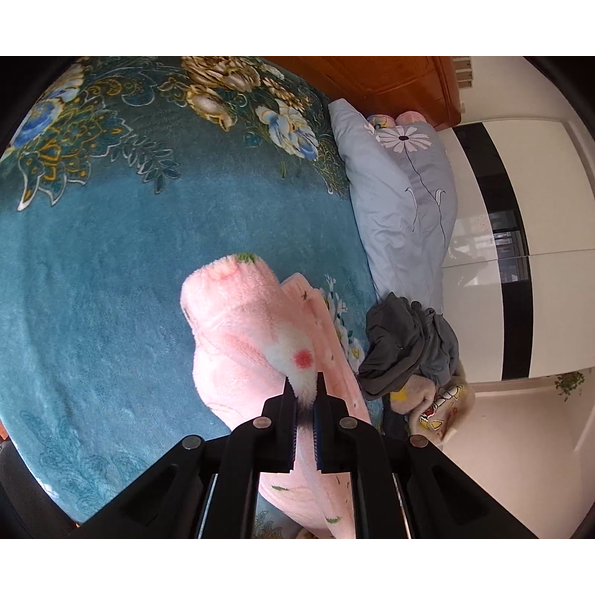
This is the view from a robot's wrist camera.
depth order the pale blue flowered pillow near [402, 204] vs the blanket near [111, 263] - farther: The pale blue flowered pillow.
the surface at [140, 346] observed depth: 17.3 cm.
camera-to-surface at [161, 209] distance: 19.4 cm.
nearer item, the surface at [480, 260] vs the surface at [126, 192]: The surface at [126, 192].
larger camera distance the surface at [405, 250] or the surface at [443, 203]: The surface at [443, 203].
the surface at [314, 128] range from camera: 46.7 cm.
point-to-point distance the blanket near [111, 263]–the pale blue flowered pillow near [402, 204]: 61.8 cm.
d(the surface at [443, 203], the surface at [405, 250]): 43.0 cm.
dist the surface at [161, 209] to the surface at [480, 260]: 184.6 cm.
